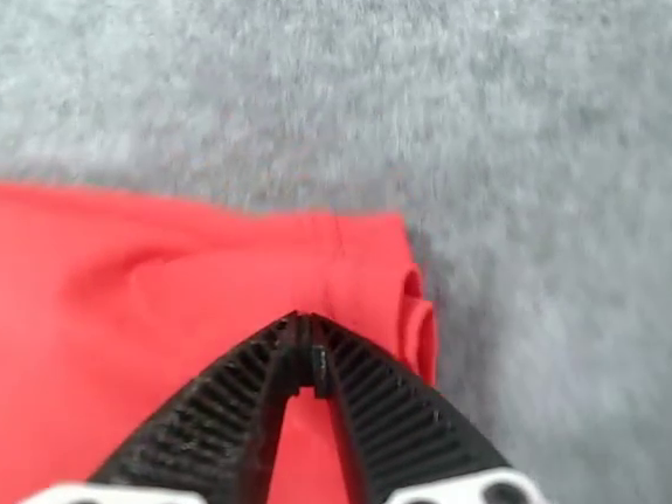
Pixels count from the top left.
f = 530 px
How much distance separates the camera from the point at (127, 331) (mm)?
Roughly 160 mm from the viewpoint.
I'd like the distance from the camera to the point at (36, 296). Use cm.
Around 15.9 cm.
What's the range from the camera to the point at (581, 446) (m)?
Estimated at 0.168 m.
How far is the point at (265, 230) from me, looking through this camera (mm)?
About 156 mm.
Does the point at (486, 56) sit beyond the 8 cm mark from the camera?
Yep
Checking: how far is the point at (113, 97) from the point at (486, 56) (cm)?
11.6 cm or so.
